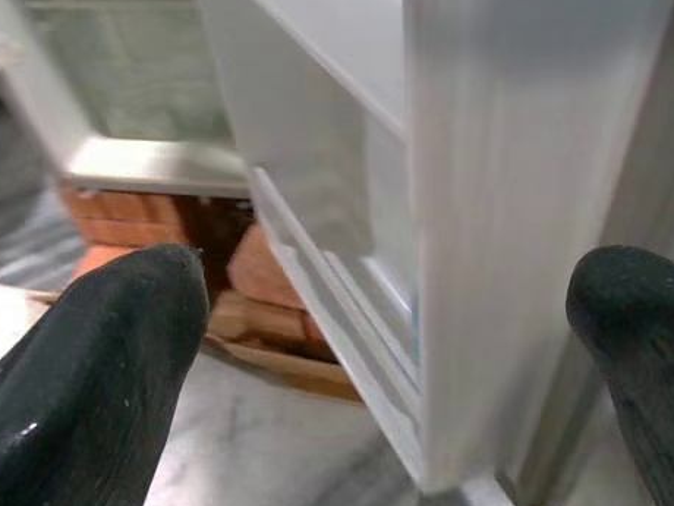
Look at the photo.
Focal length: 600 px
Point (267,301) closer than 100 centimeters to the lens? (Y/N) Y.
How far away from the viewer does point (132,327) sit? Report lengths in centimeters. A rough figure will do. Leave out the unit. 7
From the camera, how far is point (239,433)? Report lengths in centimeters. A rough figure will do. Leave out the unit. 87
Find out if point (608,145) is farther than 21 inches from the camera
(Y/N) N.
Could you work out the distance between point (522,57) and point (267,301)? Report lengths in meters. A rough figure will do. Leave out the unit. 0.66
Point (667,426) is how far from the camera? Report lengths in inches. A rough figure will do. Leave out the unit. 3
